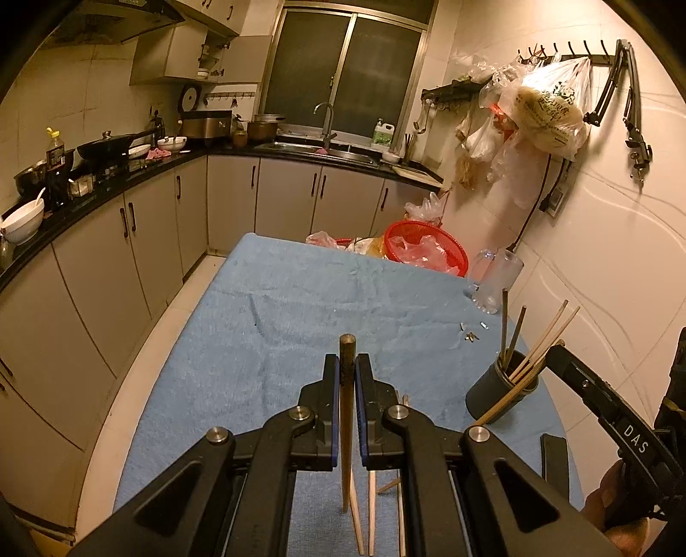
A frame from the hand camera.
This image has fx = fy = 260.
Tell me if the surface at (171,426) is nearer to the camera than 50 cm. Yes or no?

Yes

So how far is the surface at (171,426) from the surface at (246,208)? Answer in cm.

151.0 cm

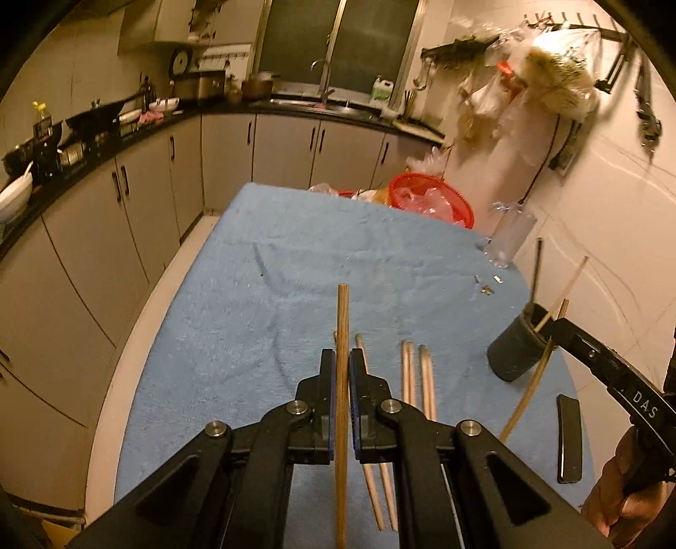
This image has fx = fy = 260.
Tell me if the surface at (501,258) is nearer to the camera than 110 cm. Yes or no?

Yes

So how far is the surface at (126,209) from the surface at (335,145)? Answer in cm.

111.6 cm

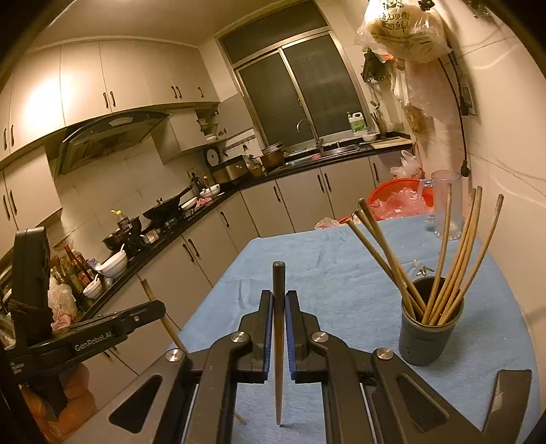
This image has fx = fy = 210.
Tell me if the surface at (394,128) is nearer to the camera than 100 cm. Yes or no?

No

So how far is the surface at (385,275) from the surface at (394,128)? Answer in cm.

162.8 cm

